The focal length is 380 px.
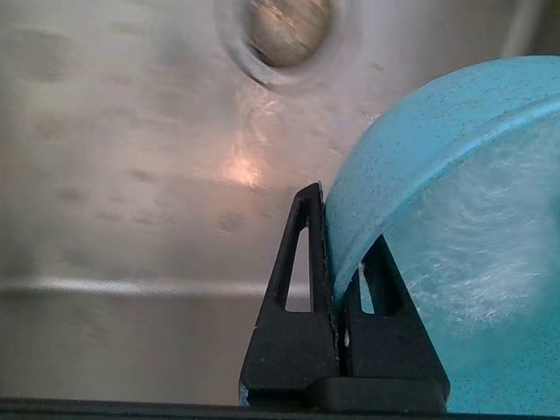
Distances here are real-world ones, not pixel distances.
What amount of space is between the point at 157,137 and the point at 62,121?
0.08m

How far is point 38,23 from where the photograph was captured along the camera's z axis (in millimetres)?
292

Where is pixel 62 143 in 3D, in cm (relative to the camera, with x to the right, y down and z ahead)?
(-18.3, -5.6, 32.4)

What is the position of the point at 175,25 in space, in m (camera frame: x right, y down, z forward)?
(-0.086, -0.151, 0.314)

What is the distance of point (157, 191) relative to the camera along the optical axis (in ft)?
1.17

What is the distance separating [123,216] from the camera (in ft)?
1.17

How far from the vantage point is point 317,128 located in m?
0.37

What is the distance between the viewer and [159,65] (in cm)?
32.1

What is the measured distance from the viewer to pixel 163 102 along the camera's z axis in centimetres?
33.2

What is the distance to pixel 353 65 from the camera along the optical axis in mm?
358

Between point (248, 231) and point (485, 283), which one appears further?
point (248, 231)

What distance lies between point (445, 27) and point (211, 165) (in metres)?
0.26

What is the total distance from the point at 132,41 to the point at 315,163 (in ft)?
0.64

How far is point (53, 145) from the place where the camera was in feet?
1.06

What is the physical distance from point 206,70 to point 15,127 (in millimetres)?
162

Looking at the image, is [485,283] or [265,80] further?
[265,80]
